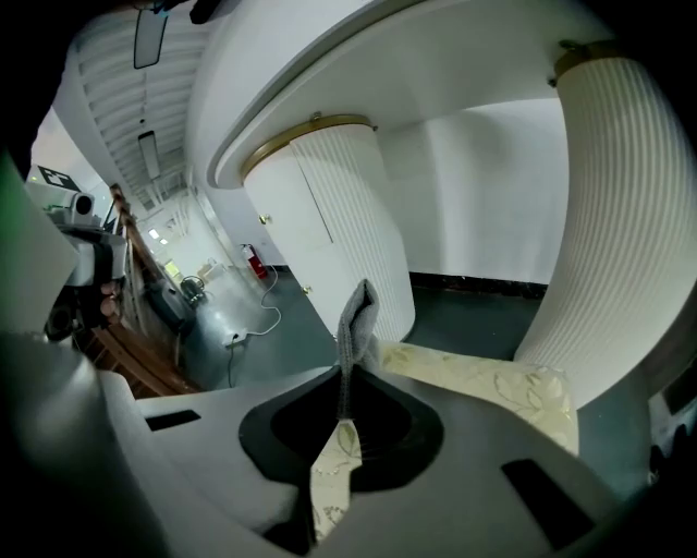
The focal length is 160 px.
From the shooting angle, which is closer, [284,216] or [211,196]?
[284,216]

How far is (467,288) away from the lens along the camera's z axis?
2.257 ft

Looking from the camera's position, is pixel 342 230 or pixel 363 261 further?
pixel 363 261

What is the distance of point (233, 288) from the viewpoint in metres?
2.017

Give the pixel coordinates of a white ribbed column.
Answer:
(615,218)

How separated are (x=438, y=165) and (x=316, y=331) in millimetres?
934

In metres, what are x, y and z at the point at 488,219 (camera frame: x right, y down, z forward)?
(0.520, -0.234, 0.474)

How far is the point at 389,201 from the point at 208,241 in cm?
474.5

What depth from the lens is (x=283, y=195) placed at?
311 millimetres

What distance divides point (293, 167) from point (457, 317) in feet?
2.501

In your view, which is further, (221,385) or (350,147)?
(221,385)

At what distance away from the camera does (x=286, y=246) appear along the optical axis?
1.320ft

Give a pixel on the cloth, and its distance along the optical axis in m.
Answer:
(354, 316), 0.120 m

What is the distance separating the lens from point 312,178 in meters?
0.288

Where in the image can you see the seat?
[490,387]

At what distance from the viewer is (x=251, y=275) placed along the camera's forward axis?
2.171 m

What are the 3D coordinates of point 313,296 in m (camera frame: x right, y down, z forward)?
(-0.106, 0.043, 0.503)

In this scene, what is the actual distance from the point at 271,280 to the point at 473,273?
69.19 inches

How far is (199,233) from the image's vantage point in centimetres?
320.7

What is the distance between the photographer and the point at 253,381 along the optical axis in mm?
707
